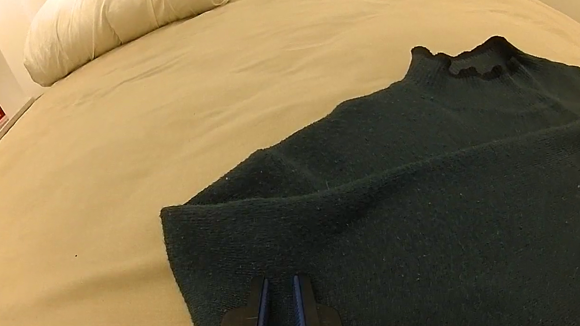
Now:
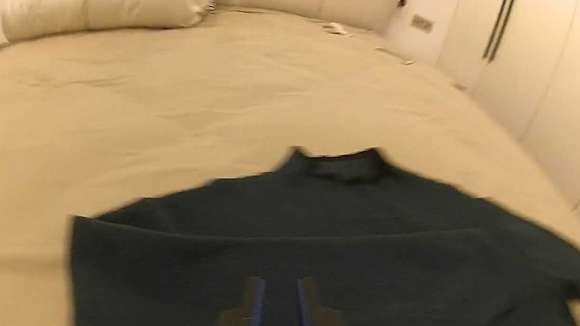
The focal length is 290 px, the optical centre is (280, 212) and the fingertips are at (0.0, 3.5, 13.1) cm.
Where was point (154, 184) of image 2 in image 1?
[265, 132]
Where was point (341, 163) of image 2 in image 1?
[469, 59]
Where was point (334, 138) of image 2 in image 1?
[441, 41]
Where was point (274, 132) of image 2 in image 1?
[378, 48]
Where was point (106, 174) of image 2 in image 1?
[192, 142]
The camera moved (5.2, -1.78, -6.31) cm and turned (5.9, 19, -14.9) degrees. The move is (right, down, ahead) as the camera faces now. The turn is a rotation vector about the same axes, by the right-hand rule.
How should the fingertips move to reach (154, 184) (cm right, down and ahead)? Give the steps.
Same point in image 1: (265, 132)
Lens distortion: small
With the camera's turn undone = (265, 132) rotated by (-5.9, -19, 14.9) degrees = (185, 145)
Disparity in y = 145 − 184 = -39 px
Pixels from centre = 145 − 212 = -67 px
Depth = (focal length × move down − pixels from centre × move ahead) ÷ disparity = (290 × (-1.78) − (-67) × (-6.31)) ÷ (-39) = (-516.2 − 422.77) ÷ (-39) = -938.97 ÷ (-39) = 24.1 cm
Right of the camera ≈ -11.3 cm
Down from the camera ≈ -2.5 cm
From the fingertips = (right, down, depth) − fingertips = (-11.3, -2.5, 24.1) − (0.0, 3.5, 13.1) = (-11.3, -6.0, 11.0) cm
Between the fingers? no
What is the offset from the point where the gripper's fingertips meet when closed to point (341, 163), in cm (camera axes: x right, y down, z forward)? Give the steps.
Same point in image 1: (469, 59)
Lens distortion: too large to triangulate
Depth by eye ≈ 30.7 cm
Right of the camera ≈ 6.7 cm
Down from the camera ≈ -5.3 cm
From the fingertips = (right, down, depth) − fingertips = (6.7, -5.3, 30.7) − (0.0, 3.5, 13.1) = (6.7, -8.8, 17.6) cm
Between the fingers? no
